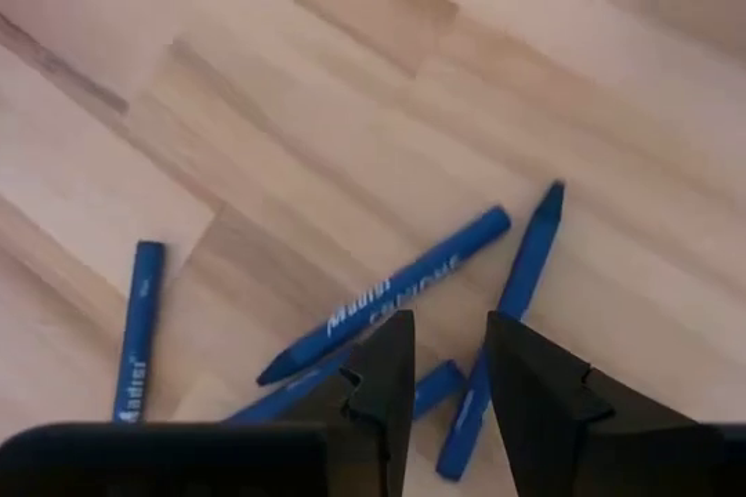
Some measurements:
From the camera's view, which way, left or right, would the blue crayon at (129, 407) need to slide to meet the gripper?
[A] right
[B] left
A
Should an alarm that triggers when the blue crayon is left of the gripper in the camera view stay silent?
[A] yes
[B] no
B
